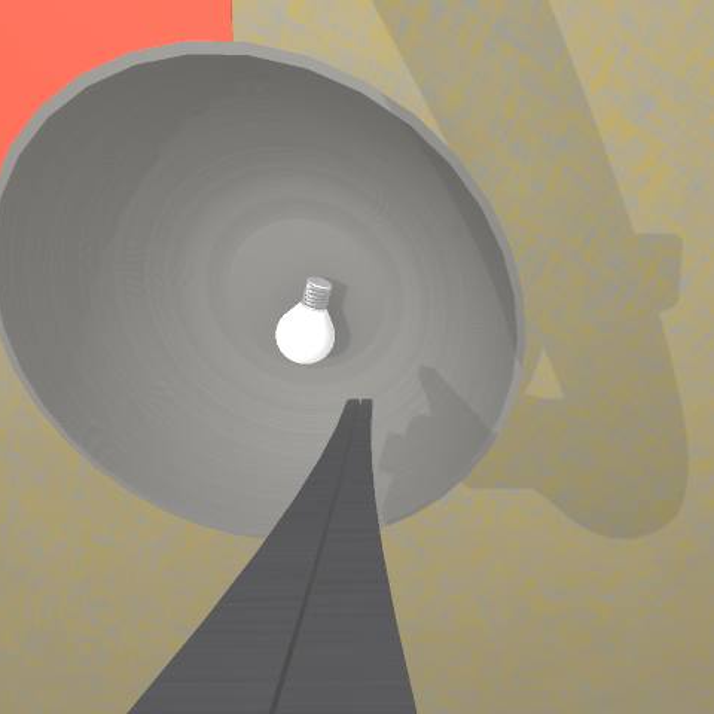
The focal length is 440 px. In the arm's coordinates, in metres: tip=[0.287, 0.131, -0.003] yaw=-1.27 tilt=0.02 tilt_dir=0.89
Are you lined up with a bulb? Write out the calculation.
Bulb: pixel (308, 325)
Spot straight below the gripper: (381, 323)
Gap right in the image ≈ -0.030 m
Gap up in the image ≈ 0.008 m
Image right, in the arm's axes = (cos(yaw), sin(yaw)) = (cos(-1.27), sin(-1.27)) = (0.296, -0.955)
Image up, in the arm's axes = (-sin(yaw), cos(yaw)) = (0.955, 0.296)
Move = gap right × image right + gap up × image up = -0.030 × (0.296, -0.955) + 0.008 × (0.955, 0.296) = (-0.001, 0.031) m
Goal = tip + move = (0.287, 0.131) + (-0.001, 0.031) = (0.286, 0.162) m
Length of the move = √((-0.001)² + 0.031²) = 0.031 m
Lined up (within 0.02 m)? 0.031 ≥ 0.02, so no
